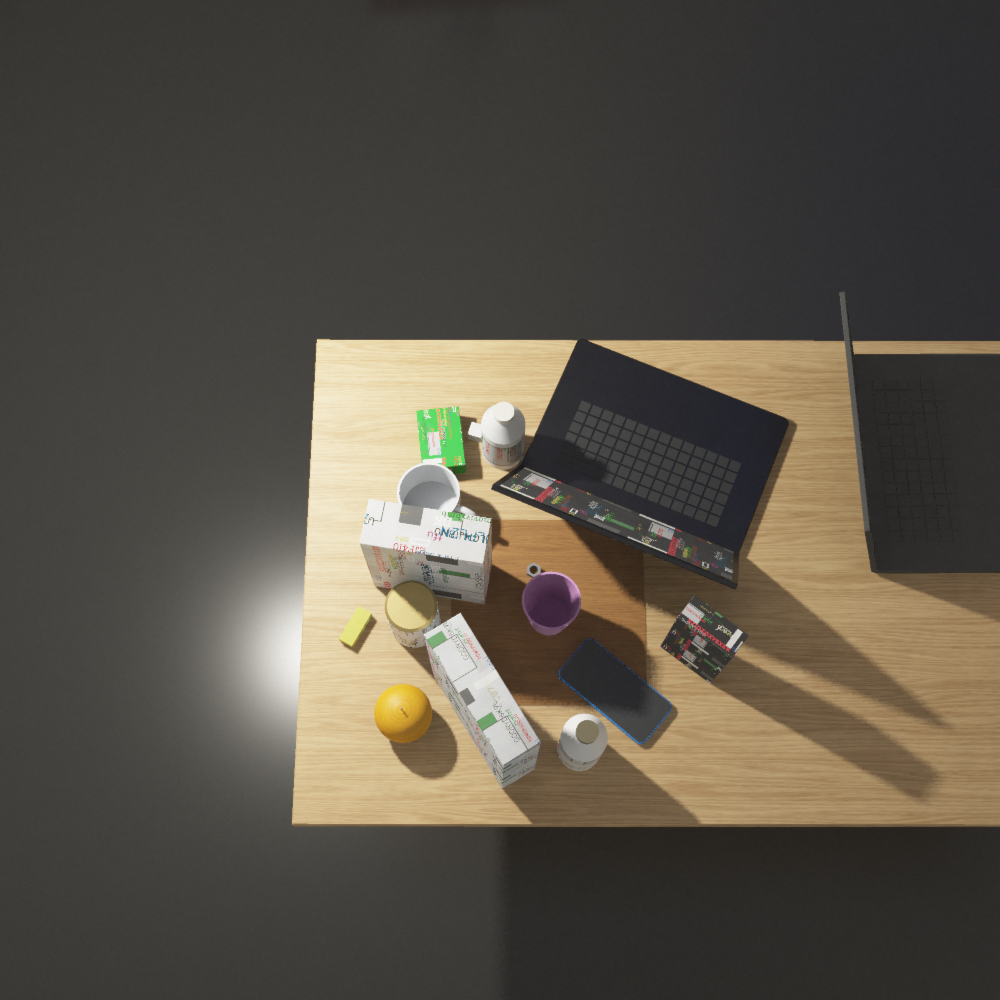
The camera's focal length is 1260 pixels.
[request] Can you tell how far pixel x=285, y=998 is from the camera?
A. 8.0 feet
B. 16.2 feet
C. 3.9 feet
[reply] A. 8.0 feet
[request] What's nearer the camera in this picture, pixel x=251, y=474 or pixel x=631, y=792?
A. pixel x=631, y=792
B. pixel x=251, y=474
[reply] A. pixel x=631, y=792
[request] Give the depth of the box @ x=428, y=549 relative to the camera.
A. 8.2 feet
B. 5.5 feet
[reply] B. 5.5 feet
